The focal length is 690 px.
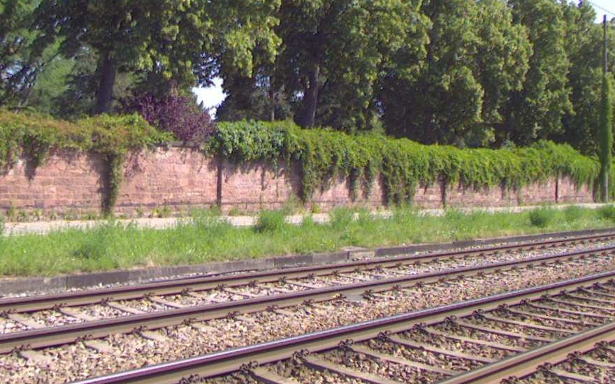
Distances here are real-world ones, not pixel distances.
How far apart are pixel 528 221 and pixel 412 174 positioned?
9205mm

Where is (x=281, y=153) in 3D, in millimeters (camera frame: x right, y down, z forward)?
(-926, -1209, 23266)

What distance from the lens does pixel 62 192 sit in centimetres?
1650

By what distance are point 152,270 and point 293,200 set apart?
14.5 metres

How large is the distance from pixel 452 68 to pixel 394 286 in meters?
33.0

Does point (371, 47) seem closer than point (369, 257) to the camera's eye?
No

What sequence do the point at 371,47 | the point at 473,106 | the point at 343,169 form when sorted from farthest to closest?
the point at 473,106 > the point at 371,47 > the point at 343,169

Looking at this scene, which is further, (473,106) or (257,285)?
(473,106)

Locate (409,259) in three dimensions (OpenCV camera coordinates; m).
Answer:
(1.80, 1.19, 13.36)

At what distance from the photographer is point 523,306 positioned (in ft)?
29.8

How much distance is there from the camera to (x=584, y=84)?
57834 millimetres

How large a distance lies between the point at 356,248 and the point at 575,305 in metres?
4.53

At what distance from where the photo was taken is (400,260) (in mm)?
13120

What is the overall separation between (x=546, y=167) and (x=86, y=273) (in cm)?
3731

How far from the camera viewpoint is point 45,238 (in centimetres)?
964

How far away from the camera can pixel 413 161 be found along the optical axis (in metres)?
30.0

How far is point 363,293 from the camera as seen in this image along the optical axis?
947 centimetres

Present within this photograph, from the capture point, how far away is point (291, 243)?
1254 cm

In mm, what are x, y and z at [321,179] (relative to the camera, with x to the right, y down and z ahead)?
(427, -438, 25490)

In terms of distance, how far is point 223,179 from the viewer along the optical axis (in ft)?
69.9

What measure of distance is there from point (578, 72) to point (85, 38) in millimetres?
47012

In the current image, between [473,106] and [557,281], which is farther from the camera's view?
[473,106]

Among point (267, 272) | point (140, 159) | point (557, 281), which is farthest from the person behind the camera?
point (140, 159)
